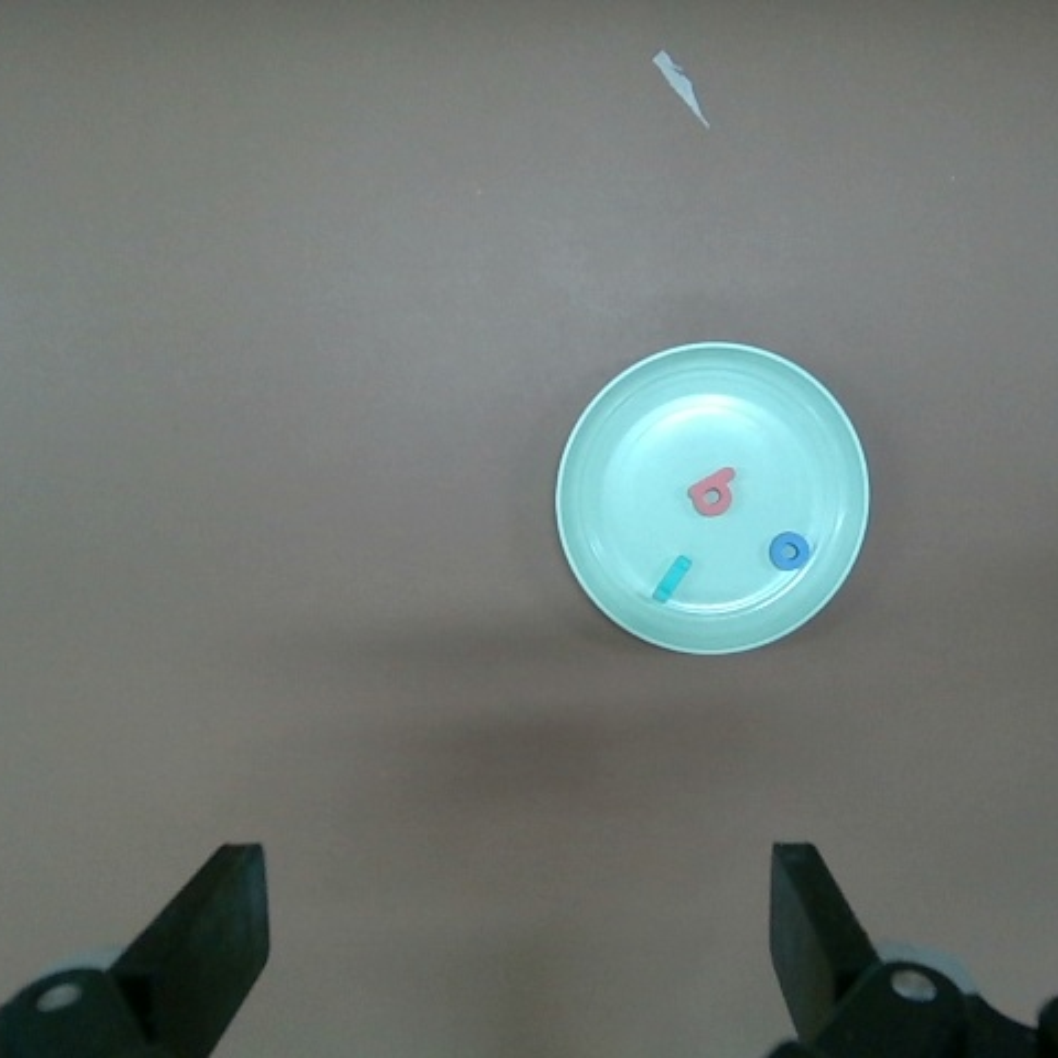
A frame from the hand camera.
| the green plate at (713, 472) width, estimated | 0.197 m |
